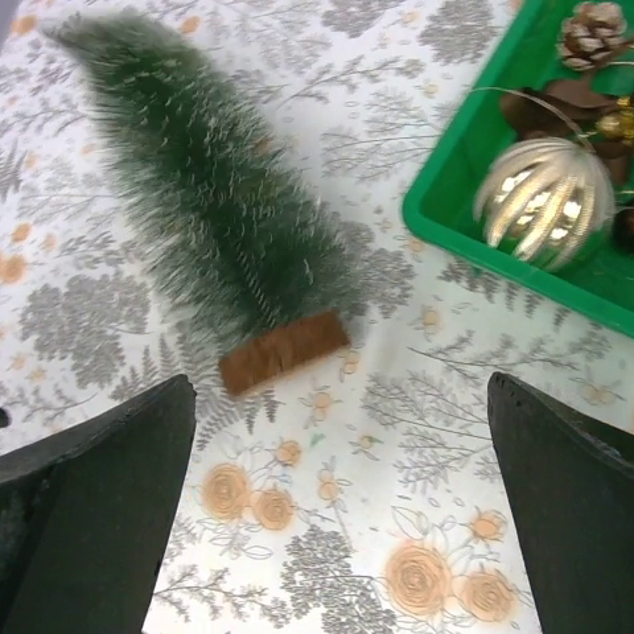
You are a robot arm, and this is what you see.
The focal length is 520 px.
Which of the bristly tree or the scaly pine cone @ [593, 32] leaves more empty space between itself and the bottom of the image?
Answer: the scaly pine cone
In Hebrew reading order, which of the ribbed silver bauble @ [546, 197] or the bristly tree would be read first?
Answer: the ribbed silver bauble
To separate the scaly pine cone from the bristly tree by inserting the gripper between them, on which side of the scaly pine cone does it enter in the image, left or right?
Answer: left
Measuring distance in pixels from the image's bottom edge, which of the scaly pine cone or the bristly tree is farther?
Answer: the scaly pine cone
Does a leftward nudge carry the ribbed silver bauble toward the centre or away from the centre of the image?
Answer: toward the centre
